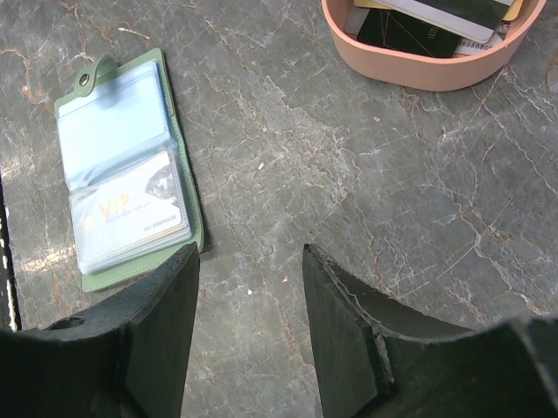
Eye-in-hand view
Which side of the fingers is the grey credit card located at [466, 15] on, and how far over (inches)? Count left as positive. -4.5
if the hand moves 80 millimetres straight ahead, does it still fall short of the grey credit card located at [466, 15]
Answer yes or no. yes
